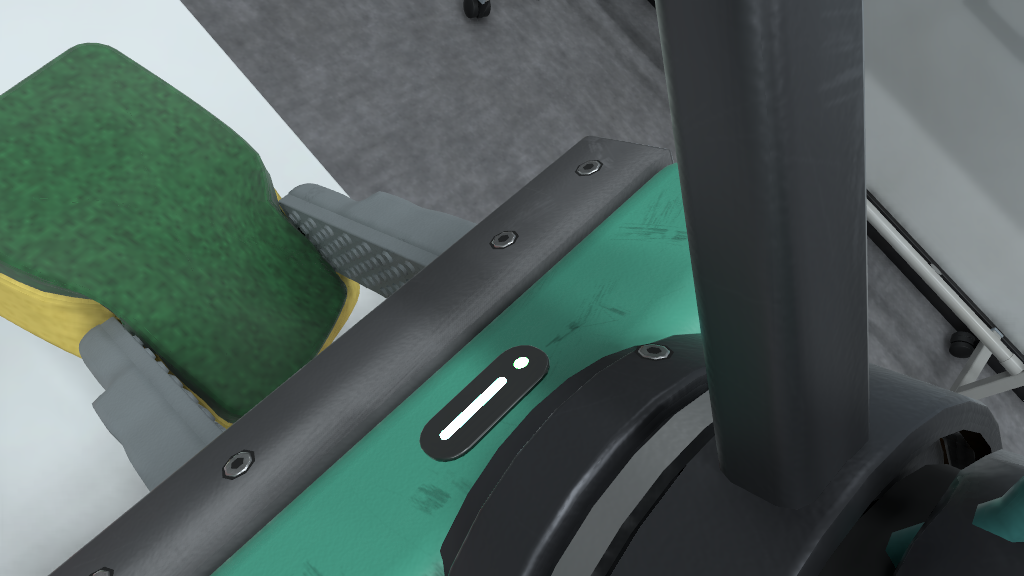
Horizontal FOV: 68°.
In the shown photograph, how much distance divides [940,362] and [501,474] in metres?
1.667

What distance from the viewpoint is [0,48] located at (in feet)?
1.056

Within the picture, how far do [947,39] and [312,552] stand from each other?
148.5cm

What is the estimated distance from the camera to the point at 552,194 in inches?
4.93

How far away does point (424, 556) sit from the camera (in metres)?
0.078

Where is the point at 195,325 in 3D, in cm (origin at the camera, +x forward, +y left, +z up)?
(17.0, 7.1, -0.8)

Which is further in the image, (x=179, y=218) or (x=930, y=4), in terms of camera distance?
(x=930, y=4)

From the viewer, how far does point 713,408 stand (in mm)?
58

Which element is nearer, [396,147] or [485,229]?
[485,229]

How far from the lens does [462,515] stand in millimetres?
78

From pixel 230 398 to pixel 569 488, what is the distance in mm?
118

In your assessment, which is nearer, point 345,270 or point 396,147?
point 345,270

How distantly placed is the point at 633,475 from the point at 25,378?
0.281 metres

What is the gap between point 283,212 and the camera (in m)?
0.195

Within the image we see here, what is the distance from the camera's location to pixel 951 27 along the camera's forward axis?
4.154 feet

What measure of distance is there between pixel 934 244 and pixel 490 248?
5.301 feet

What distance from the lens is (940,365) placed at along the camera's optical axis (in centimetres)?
150.3

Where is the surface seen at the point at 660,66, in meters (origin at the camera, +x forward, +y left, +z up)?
(1.566, -0.306, 0.457)

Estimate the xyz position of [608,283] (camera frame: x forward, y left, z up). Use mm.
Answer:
(102, -13, 1)

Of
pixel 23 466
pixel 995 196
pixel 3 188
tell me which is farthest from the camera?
pixel 995 196

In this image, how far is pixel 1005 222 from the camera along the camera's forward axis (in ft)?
4.530

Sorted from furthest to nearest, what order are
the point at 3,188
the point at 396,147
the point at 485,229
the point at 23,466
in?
the point at 396,147, the point at 23,466, the point at 3,188, the point at 485,229

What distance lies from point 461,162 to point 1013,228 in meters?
1.004
